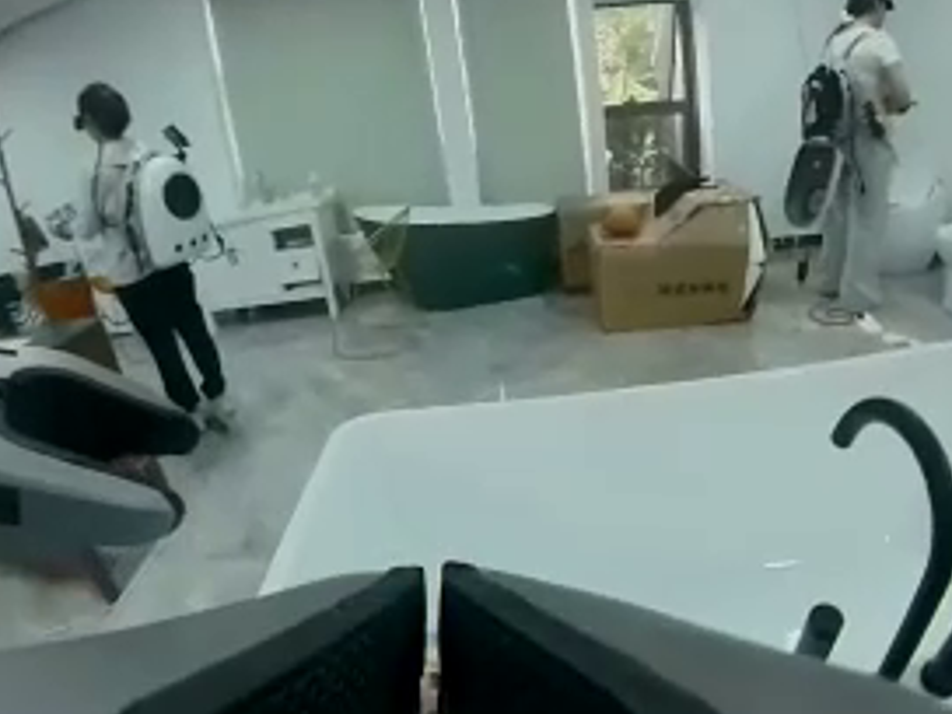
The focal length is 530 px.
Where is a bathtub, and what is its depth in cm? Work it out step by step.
Pixel: (456, 257)
Edge pixels: (387, 259), (559, 254)
Size in the image = √((559 − 387)² + (259 − 254)²) = 172 px
Physical size ≈ 107.8 cm
Distance from the camera = focal length × physical size / size in the image = 530 × 107.8 / 172 = 332.2 cm
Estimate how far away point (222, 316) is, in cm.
371.9
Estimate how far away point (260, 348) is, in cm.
321.6
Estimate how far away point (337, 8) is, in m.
3.396
